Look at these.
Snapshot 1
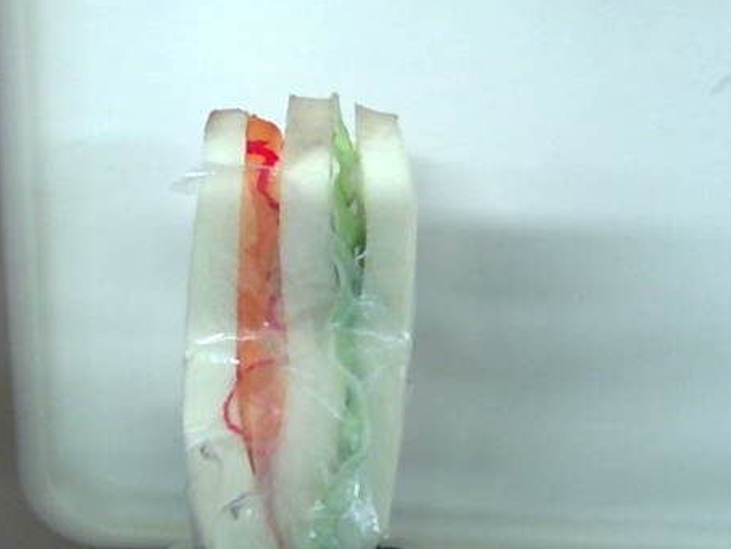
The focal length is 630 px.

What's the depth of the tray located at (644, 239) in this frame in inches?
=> Approx. 9.9 inches.
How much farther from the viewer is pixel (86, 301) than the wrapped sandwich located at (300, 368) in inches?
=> Approx. 5.4 inches.
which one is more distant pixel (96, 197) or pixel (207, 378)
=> Pixel (96, 197).
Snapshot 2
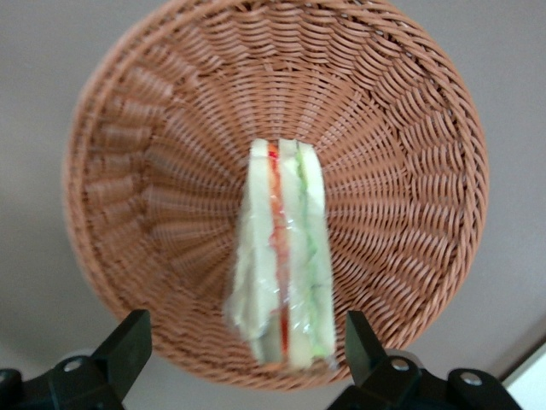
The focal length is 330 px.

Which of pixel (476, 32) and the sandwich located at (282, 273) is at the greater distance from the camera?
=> Pixel (476, 32).
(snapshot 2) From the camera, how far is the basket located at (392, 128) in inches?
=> Approx. 10.1 inches.
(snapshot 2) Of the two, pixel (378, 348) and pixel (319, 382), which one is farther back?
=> Pixel (319, 382).
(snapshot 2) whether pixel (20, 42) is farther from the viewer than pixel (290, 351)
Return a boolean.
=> True
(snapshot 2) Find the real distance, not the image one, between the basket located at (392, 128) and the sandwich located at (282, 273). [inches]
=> Approx. 6.0 inches.
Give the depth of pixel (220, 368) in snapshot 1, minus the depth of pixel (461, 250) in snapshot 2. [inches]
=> -4.8 inches.
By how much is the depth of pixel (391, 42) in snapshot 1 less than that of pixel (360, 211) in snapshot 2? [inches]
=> 1.6 inches.
